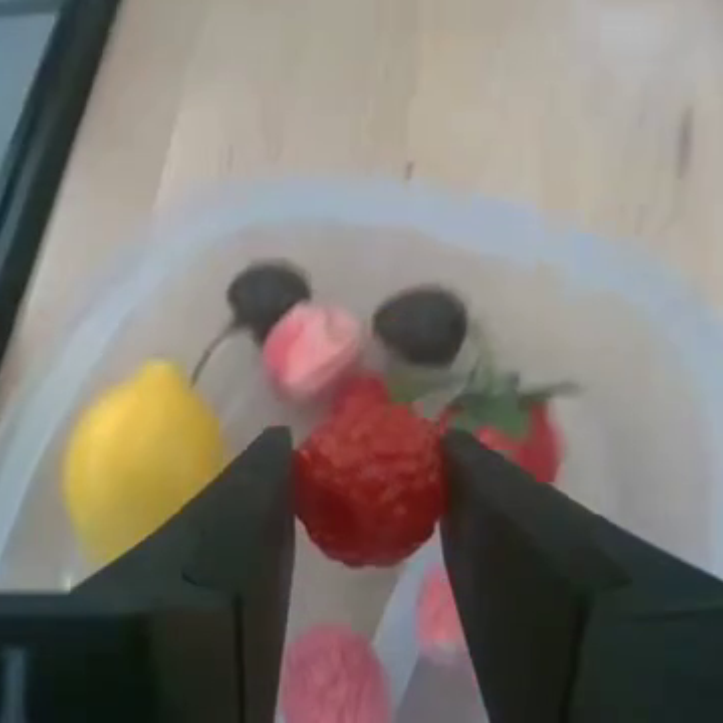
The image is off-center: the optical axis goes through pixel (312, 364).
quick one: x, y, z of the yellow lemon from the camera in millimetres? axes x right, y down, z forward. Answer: (-42, 23, 166)
